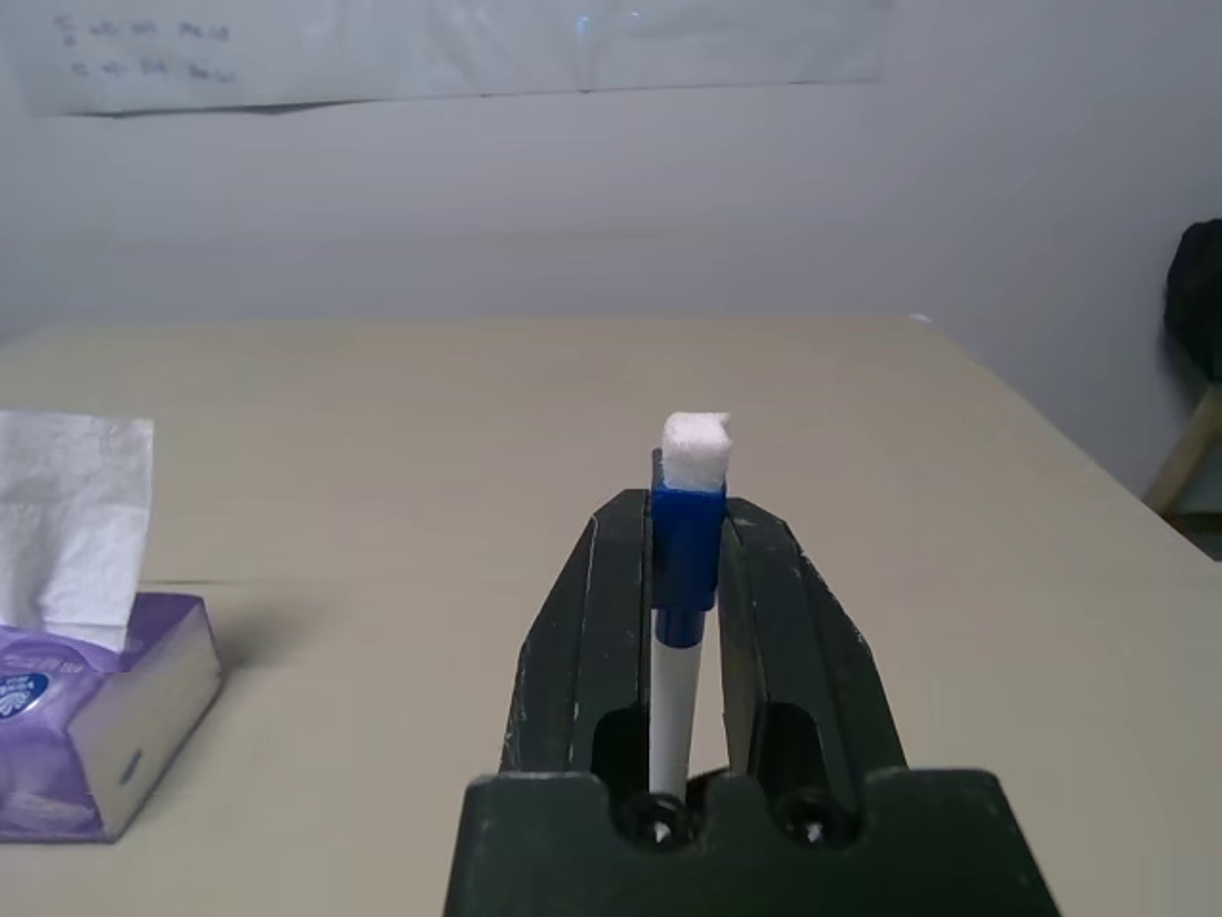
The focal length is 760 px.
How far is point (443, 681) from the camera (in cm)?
40.0
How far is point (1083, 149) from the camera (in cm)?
123.1
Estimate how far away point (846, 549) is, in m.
0.504
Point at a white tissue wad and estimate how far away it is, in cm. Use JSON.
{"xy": [73, 469], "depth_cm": 32.5}
